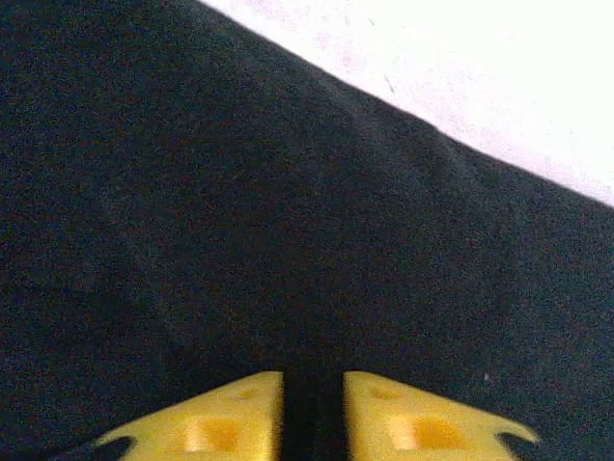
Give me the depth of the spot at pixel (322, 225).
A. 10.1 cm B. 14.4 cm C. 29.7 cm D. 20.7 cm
A
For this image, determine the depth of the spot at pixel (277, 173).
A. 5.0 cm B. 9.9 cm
B
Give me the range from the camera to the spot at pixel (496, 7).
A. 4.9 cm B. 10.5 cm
B
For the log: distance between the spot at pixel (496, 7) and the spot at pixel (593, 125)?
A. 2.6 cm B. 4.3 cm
B
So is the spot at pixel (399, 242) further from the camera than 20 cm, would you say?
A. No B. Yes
A
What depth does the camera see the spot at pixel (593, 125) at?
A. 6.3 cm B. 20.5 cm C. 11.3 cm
C
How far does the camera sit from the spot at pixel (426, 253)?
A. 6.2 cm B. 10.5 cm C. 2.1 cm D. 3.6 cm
B
